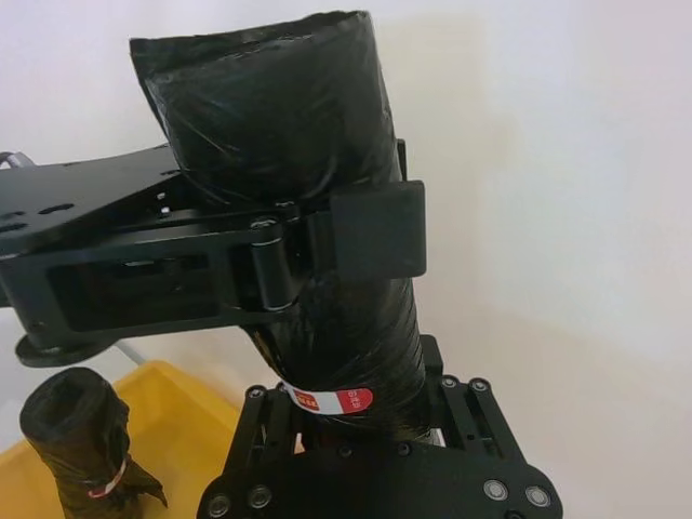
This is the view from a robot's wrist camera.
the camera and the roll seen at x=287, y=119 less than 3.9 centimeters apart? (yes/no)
No
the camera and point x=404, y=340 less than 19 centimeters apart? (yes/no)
Yes
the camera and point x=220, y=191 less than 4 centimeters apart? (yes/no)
No
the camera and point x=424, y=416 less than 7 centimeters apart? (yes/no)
No
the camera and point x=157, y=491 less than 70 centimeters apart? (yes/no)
Yes
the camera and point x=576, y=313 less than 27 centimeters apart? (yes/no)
Yes
